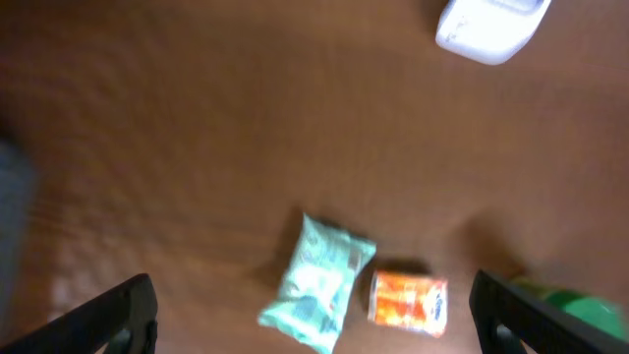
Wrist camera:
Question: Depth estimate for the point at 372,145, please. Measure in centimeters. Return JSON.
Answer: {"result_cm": 37.3}

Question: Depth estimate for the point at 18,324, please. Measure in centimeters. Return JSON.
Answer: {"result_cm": 33.4}

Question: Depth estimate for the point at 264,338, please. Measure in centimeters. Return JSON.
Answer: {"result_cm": 34.7}

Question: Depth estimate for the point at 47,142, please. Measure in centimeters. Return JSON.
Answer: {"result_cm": 35.4}

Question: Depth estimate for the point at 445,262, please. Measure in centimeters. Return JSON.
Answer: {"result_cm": 36.4}

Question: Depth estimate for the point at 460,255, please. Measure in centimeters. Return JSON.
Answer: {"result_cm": 36.6}

